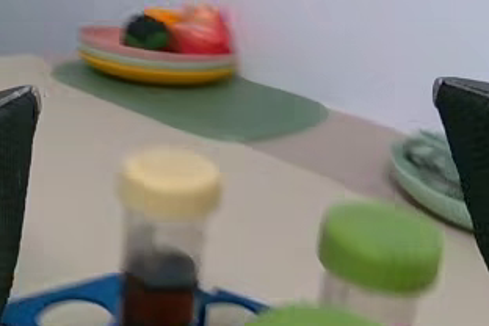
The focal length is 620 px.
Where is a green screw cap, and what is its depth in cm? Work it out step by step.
Pixel: (380, 246)
Opposite edges: (320, 233), (439, 260)
Size in pixels = sqrt((439 - 320)^2 + (260 - 233)^2) = 122 px
Real size: about 3.1 cm
Depth = focal length * real size / size in pixels = 620 * 3.1 / 122 = 15.8 cm
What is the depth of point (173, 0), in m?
0.86
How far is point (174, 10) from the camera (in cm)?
86.3
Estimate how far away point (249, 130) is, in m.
0.61
